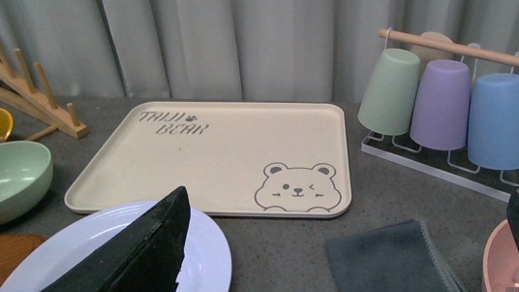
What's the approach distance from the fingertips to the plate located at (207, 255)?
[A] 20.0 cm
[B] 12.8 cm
A
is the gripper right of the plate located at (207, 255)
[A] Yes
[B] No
A
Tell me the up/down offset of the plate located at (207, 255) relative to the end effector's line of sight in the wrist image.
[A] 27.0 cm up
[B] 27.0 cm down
B
